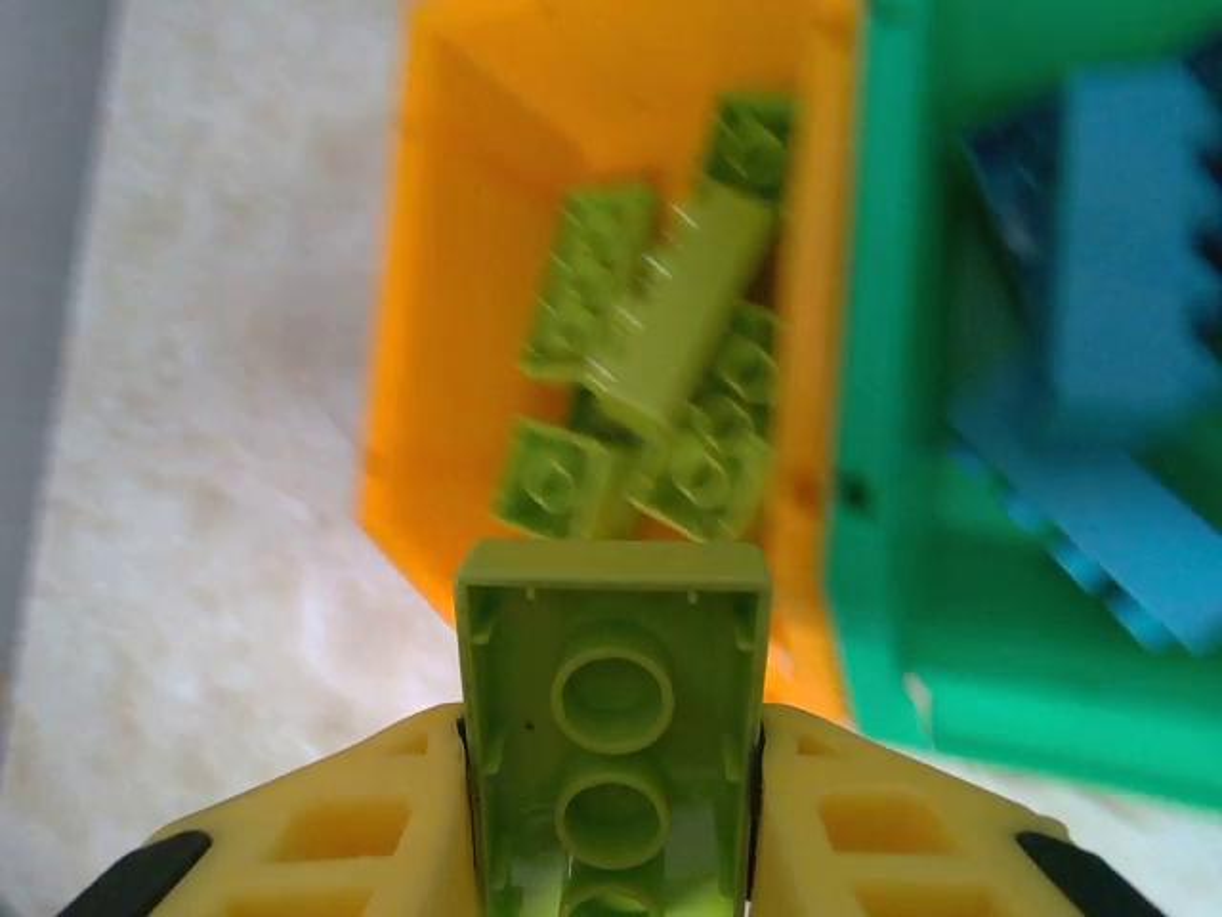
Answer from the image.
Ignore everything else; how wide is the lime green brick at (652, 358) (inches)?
0.9 inches
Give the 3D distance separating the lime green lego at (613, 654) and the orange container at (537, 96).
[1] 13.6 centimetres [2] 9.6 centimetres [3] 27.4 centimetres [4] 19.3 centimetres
[4] 19.3 centimetres
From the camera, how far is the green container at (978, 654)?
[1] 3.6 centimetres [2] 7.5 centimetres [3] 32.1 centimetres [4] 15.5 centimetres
[4] 15.5 centimetres
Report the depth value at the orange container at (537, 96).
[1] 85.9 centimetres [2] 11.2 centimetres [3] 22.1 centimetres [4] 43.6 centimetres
[3] 22.1 centimetres
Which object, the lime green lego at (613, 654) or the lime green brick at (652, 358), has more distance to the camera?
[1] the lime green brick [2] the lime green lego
[1] the lime green brick
